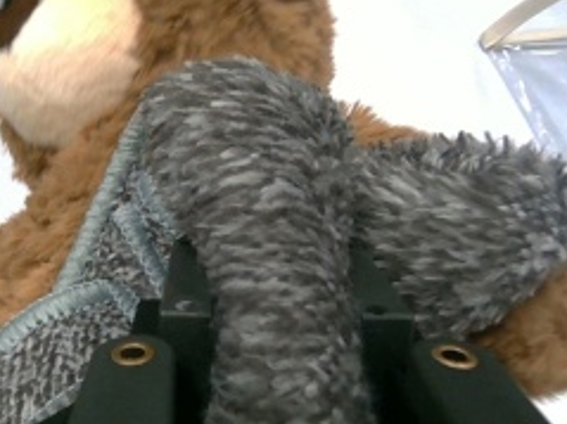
point-to-point distance the grey cloth at 278,259–point 475,219	4 centimeters
viewer distance to the grey cloth at 278,259	8 centimeters
point 475,219 depth from viewpoint	10 centimeters
